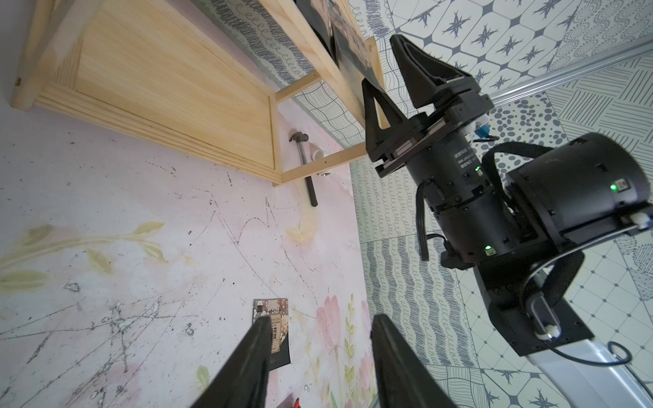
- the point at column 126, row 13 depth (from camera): 10 inches
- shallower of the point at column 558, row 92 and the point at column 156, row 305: The point at column 156, row 305
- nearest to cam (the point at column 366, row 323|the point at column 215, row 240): The point at column 215, row 240
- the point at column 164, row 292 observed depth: 9 inches
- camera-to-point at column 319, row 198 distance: 23 inches
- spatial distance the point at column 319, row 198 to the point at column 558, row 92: 29 inches
